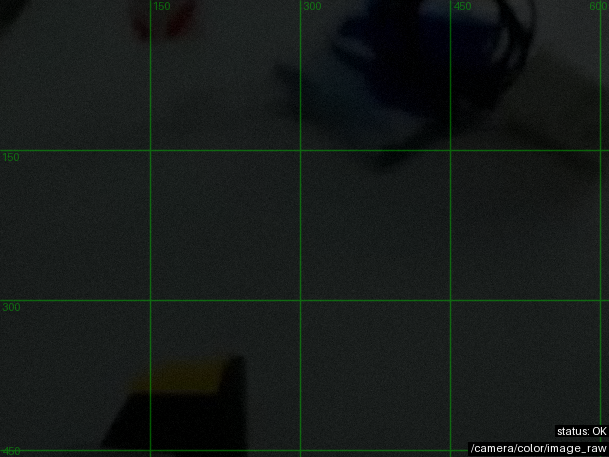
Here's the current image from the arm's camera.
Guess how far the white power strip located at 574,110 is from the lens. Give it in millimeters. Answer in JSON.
{"estimate_mm": 235}

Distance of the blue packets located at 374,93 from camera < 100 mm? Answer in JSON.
{"estimate": false}

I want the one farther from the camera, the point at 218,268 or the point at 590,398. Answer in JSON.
{"estimate": "point at 218,268"}

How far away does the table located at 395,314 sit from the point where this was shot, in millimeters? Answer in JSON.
{"estimate_mm": 206}

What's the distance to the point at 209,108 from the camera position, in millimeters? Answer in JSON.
{"estimate_mm": 308}

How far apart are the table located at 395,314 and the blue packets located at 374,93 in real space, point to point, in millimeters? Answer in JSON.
{"estimate_mm": 155}

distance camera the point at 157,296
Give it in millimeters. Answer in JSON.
{"estimate_mm": 219}

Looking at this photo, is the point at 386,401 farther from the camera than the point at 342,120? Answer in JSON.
{"estimate": false}

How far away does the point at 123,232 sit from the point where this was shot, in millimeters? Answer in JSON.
{"estimate_mm": 244}

